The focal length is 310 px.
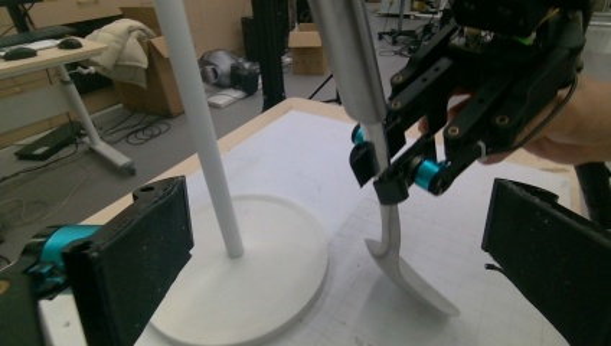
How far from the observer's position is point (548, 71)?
152 millimetres

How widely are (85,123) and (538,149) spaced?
197.3cm

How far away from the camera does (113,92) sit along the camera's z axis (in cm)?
227.5

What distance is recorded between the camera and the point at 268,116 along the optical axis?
69.0 cm

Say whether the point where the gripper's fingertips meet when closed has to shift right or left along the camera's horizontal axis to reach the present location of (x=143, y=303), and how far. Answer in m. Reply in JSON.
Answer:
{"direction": "left", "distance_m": 0.044}

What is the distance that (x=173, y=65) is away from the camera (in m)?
0.228

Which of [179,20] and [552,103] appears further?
[179,20]

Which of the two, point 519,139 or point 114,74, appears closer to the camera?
point 519,139

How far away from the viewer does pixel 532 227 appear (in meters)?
0.074

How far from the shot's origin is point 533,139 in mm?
184

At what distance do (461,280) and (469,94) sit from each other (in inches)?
8.52

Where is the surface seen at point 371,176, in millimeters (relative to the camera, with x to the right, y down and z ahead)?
(36, 2, 173)

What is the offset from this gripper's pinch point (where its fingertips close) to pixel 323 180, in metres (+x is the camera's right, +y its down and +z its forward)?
(0.017, 0.005, 0.363)

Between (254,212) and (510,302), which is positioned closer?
(510,302)

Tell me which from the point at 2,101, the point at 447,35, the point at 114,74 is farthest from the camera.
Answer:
the point at 114,74

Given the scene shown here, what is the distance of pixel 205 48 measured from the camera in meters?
2.806

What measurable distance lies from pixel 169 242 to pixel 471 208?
1.392ft

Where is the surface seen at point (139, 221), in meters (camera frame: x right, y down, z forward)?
(-0.035, 0.010, 0.066)

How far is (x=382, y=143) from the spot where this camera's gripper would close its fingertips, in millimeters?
54

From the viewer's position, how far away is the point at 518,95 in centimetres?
15.3

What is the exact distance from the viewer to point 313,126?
62.5 centimetres

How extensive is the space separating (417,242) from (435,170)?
24.4cm

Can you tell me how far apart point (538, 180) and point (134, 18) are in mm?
2492

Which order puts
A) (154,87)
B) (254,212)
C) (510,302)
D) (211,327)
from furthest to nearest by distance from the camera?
(154,87)
(254,212)
(510,302)
(211,327)

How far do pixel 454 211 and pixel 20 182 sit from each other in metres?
2.033

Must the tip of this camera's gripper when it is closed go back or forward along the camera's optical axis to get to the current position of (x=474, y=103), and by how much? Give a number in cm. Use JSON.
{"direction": "forward", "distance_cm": 4.8}

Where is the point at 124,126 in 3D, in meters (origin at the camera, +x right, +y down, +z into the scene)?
(-1.199, -0.310, 2.060)
